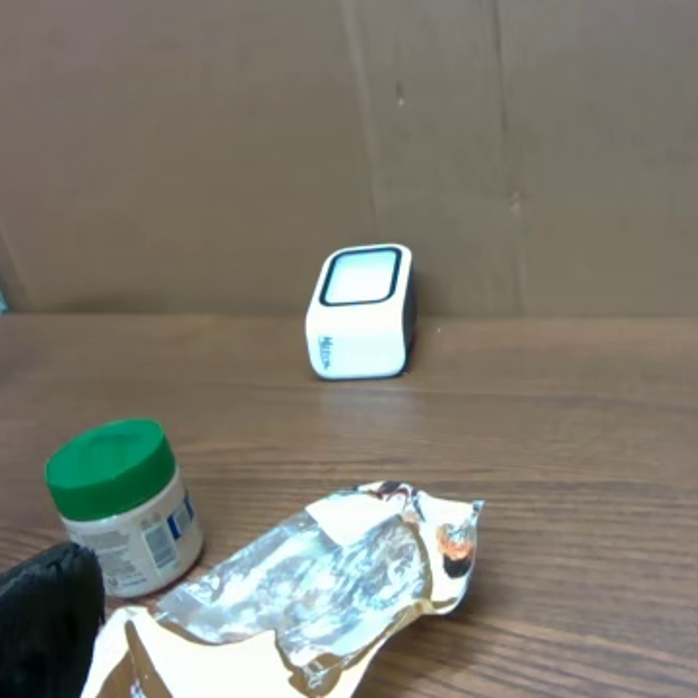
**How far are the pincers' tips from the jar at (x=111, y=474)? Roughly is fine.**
28cm.

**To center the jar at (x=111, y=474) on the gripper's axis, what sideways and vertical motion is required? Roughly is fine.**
16cm to the left, 13cm down.

